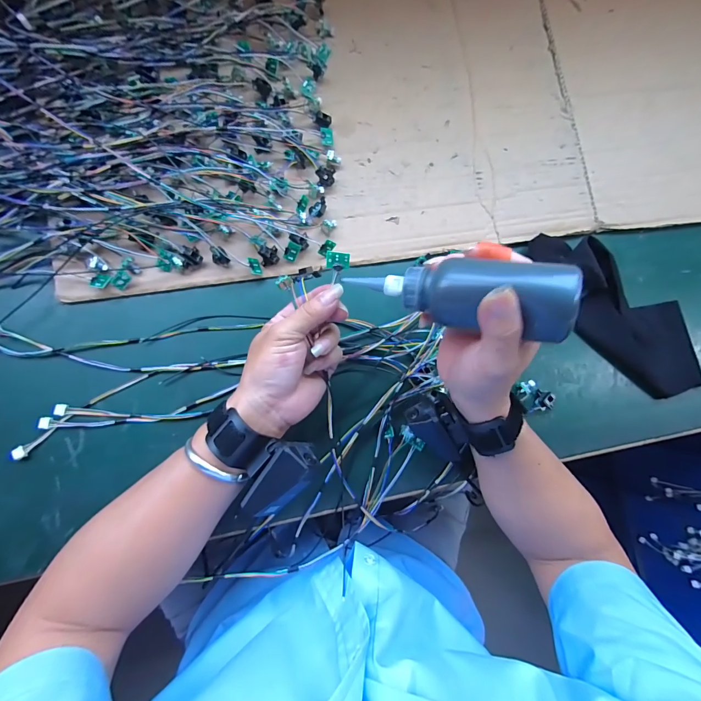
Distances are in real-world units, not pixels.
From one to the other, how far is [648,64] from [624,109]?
76 millimetres

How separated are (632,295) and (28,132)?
662mm

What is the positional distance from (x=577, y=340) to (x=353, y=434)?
28.0cm

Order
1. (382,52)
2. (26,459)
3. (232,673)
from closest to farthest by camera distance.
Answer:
(232,673)
(26,459)
(382,52)

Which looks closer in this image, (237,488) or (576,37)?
(237,488)

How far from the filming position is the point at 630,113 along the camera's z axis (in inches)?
17.38

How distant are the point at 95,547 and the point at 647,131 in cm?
73.1

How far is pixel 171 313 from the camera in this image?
348 mm

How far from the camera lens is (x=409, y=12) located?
421 millimetres

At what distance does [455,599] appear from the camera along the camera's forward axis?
43.3 cm

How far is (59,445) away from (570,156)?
0.634 m

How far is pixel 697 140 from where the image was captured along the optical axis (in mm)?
442

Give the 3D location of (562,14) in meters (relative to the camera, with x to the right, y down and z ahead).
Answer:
(0.271, -0.430, 0.445)

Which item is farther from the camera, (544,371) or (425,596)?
(544,371)

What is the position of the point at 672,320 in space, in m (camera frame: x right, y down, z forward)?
(0.377, -0.035, 0.408)

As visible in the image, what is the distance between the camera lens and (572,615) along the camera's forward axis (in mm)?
280

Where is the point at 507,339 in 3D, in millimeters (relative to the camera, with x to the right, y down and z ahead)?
(94, -6, 209)

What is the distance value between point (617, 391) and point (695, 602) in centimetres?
71.9

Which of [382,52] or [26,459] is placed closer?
[26,459]

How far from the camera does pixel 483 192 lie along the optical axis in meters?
0.401

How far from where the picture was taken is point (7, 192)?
1.052 feet

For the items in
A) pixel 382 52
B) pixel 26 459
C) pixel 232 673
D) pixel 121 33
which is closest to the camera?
pixel 232 673

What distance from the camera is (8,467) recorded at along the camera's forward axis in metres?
0.316
